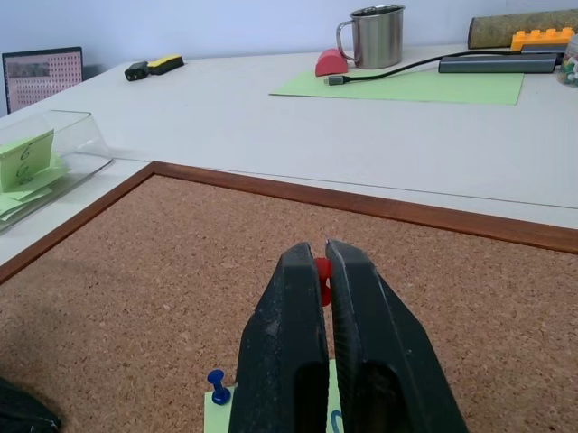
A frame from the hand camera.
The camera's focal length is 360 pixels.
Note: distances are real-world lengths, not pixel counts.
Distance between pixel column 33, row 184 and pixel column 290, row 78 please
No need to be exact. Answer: Estimated: 36 centimetres.
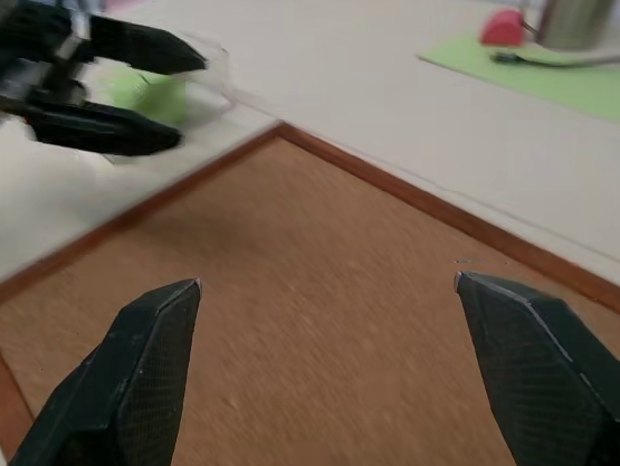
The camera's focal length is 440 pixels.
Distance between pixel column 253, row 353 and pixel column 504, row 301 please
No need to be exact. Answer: Estimated: 17 centimetres.
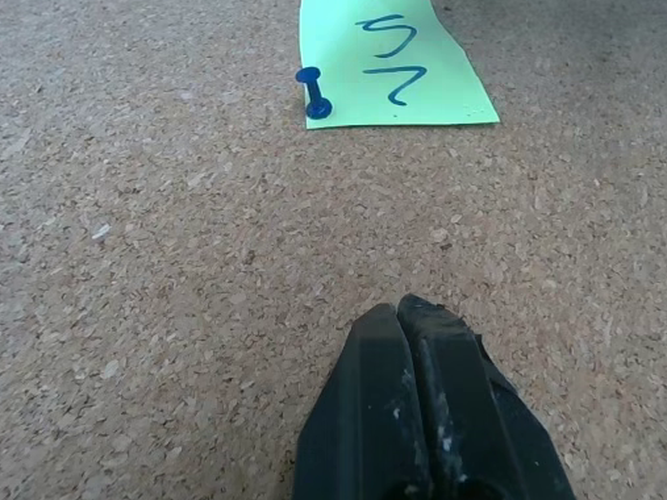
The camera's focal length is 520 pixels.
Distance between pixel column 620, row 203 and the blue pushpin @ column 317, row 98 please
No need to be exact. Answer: Estimated: 8 centimetres.
